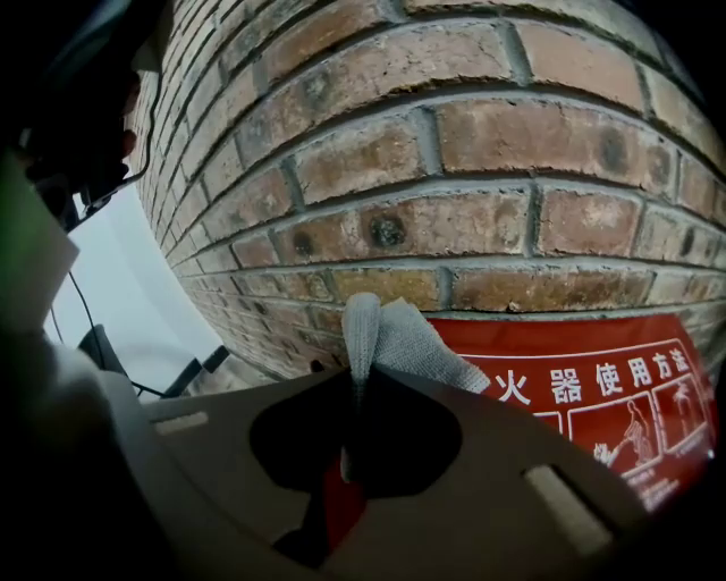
The scene depth at the cloth seen at <391, 335> is 11 cm.
Relative to the camera, the point at <456, 255> sits at a depth of 12 cm.
The camera sees the point at <212, 310> at a depth of 56 cm.
